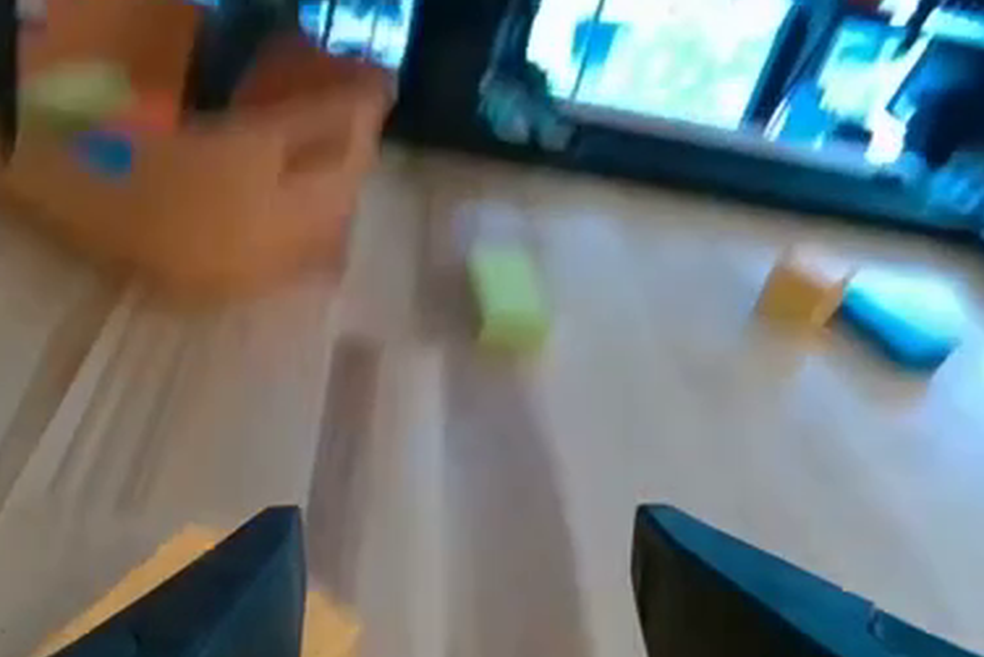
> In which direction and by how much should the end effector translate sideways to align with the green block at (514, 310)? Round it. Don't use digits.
right: four centimetres
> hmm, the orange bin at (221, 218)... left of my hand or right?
left
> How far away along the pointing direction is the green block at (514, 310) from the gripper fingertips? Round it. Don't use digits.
twenty-six centimetres
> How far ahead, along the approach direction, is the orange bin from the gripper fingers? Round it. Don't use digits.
twenty-four centimetres
